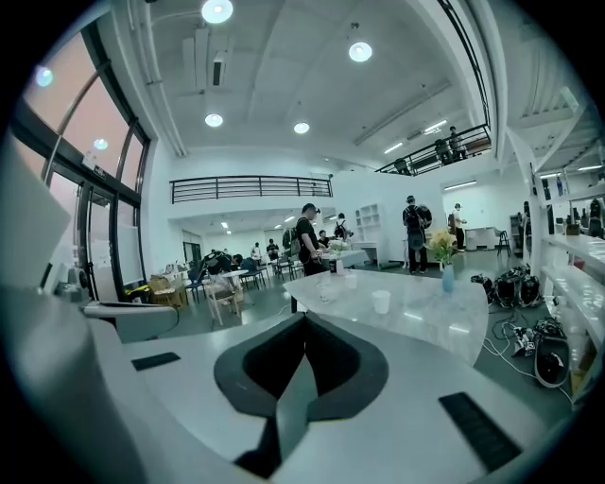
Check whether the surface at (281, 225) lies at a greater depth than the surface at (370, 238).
yes
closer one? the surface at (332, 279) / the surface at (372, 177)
the surface at (332, 279)
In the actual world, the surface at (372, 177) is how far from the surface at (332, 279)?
approximately 4.36 m
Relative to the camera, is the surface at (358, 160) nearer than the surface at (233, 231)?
no
